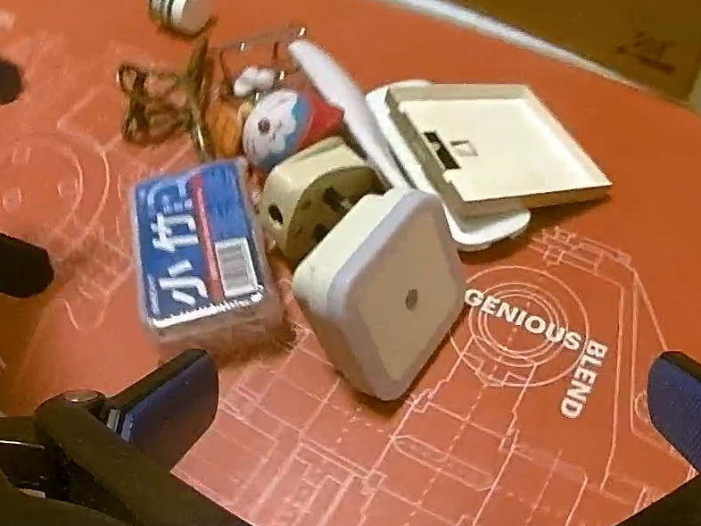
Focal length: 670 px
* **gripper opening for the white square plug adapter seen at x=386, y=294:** 67 millimetres
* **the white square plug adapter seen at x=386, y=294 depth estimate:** 230 millimetres
